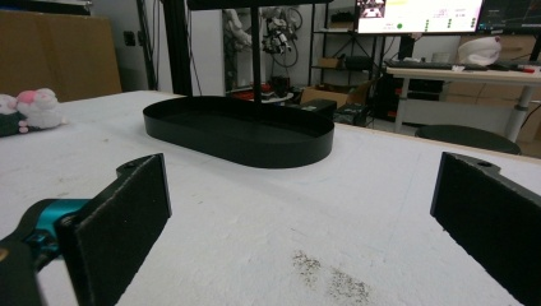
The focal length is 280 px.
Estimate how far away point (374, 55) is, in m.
2.821
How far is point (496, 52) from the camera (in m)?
1.384
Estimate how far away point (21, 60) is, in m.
1.498
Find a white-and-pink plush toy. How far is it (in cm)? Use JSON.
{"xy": [38, 105], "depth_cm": 39.1}
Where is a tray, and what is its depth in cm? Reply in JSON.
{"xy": [243, 143], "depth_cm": 29.9}
